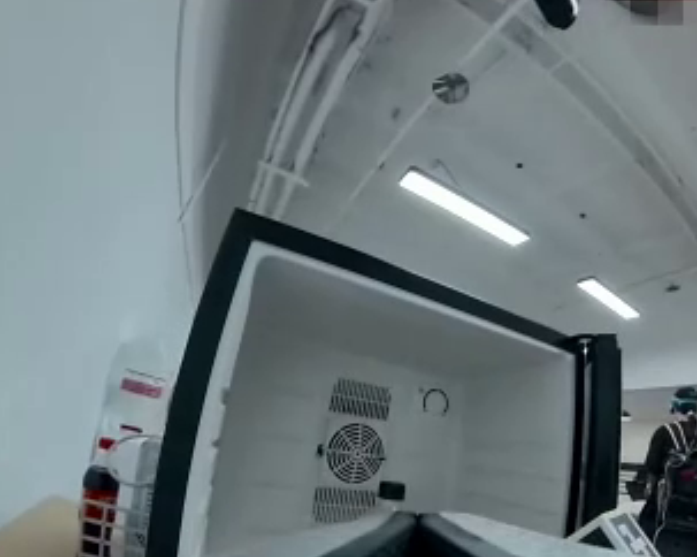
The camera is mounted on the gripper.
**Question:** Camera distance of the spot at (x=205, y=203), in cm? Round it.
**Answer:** 278 centimeters

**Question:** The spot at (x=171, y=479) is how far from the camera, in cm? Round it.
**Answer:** 19 centimeters

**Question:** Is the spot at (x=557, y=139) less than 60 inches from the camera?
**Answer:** nope

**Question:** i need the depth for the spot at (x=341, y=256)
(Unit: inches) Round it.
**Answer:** 12 inches

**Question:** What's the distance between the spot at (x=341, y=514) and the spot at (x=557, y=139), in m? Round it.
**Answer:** 3.25 meters

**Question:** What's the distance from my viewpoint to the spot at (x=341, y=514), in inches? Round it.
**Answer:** 16 inches

